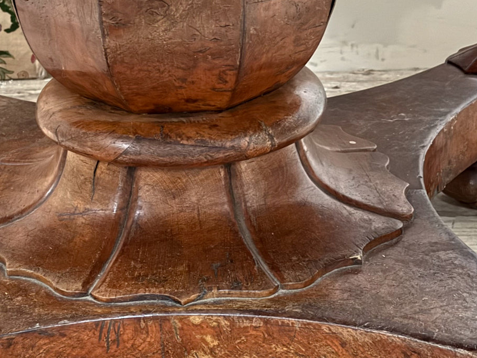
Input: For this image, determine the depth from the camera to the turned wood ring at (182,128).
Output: Looks like 40.5 in.
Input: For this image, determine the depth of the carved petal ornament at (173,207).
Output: Looks like 41.3 in.
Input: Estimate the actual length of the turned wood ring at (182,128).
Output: Estimated 8.5 in.
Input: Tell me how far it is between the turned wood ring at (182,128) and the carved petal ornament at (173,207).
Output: approx 2.6 in
